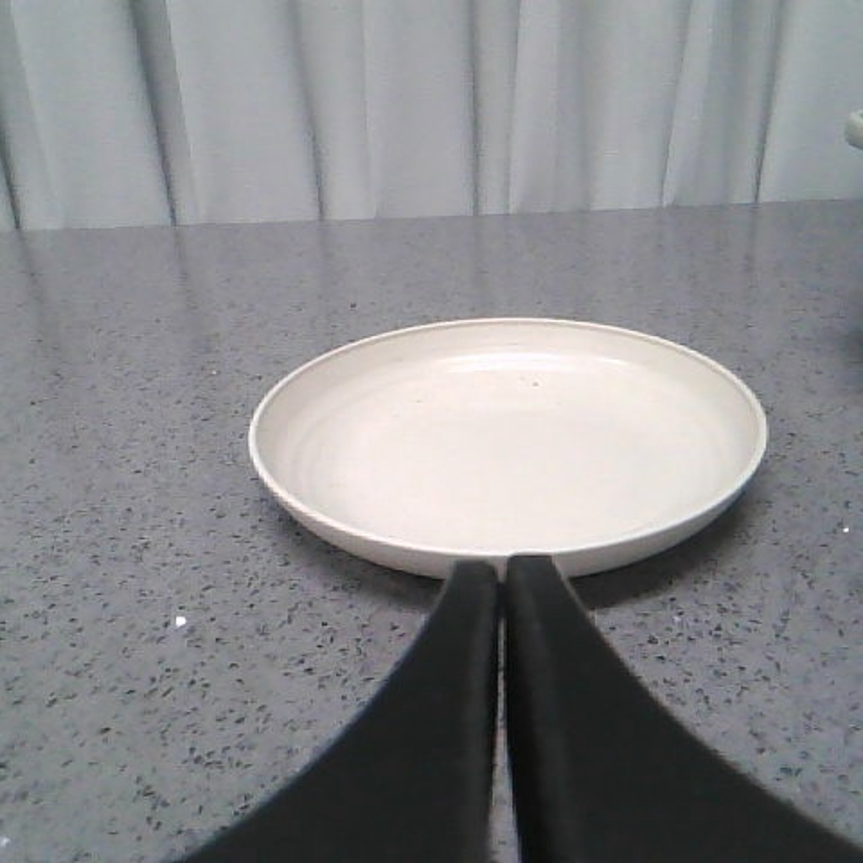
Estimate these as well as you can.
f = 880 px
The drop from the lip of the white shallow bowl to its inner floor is 0.02 meters.
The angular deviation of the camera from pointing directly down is 62°.
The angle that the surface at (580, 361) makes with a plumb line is 57°.
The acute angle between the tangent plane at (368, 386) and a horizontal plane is 26°.
